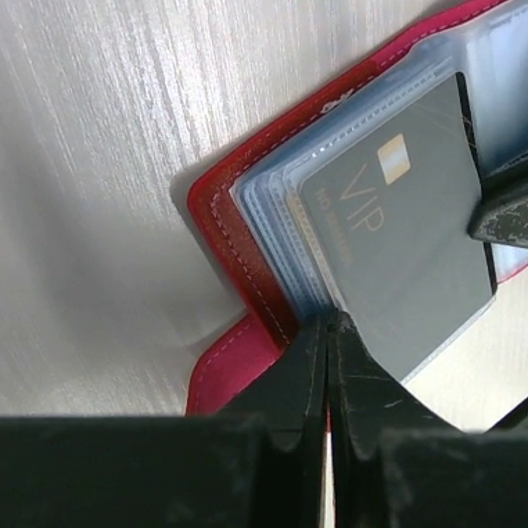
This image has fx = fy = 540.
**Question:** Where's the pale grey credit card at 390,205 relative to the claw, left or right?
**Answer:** right

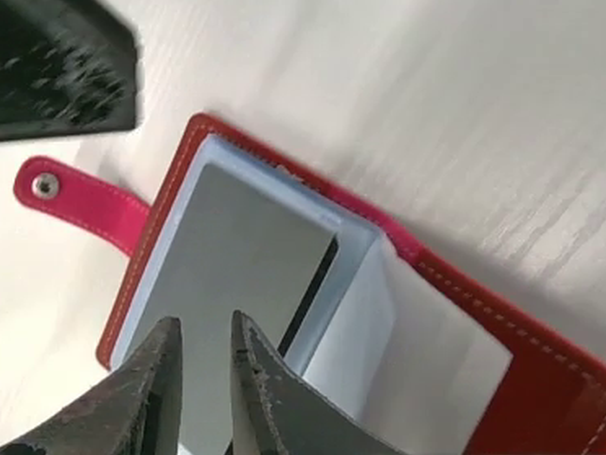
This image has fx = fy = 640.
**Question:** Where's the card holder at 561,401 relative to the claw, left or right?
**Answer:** right

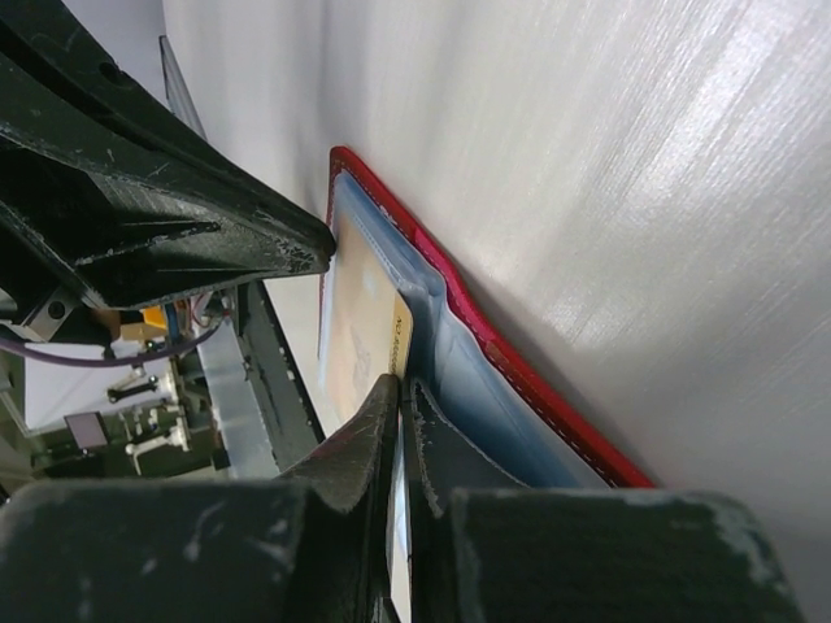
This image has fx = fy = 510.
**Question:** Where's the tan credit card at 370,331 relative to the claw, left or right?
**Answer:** left

